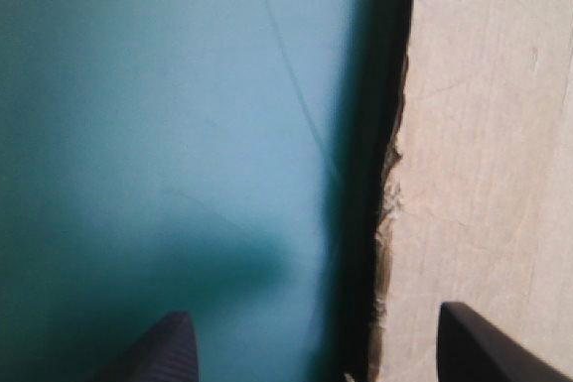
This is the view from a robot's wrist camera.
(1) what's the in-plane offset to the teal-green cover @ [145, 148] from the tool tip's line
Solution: 44 mm left, then 43 mm up
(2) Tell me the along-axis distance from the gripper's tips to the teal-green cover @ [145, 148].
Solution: 24 mm
